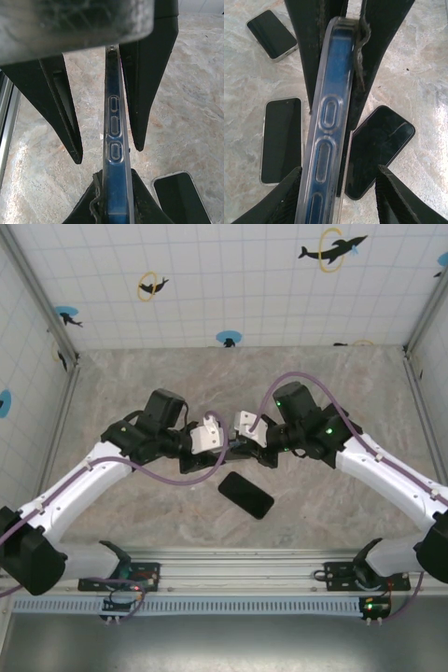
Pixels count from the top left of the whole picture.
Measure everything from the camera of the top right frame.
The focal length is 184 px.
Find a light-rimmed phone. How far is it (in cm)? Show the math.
Position in the image: (272, 34)
Edge pixels: (260, 44), (284, 26)
Apparent span = sqrt((284 - 260)^2 + (44 - 26)^2) = 30 px
Real span: about 6.9 cm
Depth = focal length * real span / apparent span = 184 * 6.9 / 30 = 42.3 cm
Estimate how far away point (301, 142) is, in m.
0.308
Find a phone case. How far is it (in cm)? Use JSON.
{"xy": [325, 117], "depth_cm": 5.6}
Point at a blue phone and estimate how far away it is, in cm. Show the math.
Position in the image: (339, 65)
Edge pixels: (310, 119), (346, 124)
Apparent span = sqrt((346 - 310)^2 + (124 - 119)^2) = 36 px
Real span: about 1.1 cm
Depth = focal length * real span / apparent span = 184 * 1.1 / 36 = 5.6 cm
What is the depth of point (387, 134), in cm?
29.6
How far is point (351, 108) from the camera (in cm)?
7.0
